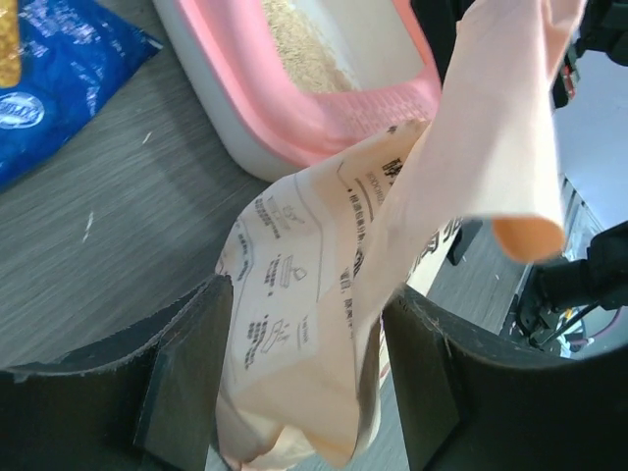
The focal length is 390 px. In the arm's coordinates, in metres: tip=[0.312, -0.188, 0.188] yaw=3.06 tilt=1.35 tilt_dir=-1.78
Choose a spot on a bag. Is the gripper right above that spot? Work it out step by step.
Bag: at (81, 51)
Where the gripper would land: (192, 348)
Offset right in the image ≈ -0.117 m
Offset up in the image ≈ 0.197 m
Image right, in the arm's axes = (cos(yaw), sin(yaw)) = (cos(3.06), sin(3.06)) = (-0.997, 0.082)
Image up, in the arm's axes = (-sin(yaw), cos(yaw)) = (-0.082, -0.997)
Move = offset right × image right + offset up × image up = -0.117 × (-0.997, 0.082) + 0.197 × (-0.082, -0.997) = (0.100, -0.206) m
New position = tip + move = (0.312, -0.188) + (0.100, -0.206) = (0.412, -0.394) m
Length of the move = √(0.100² + (-0.206)²) = 0.229 m
Lined up (within 0.02 m)? 0.229 ≥ 0.02, so no
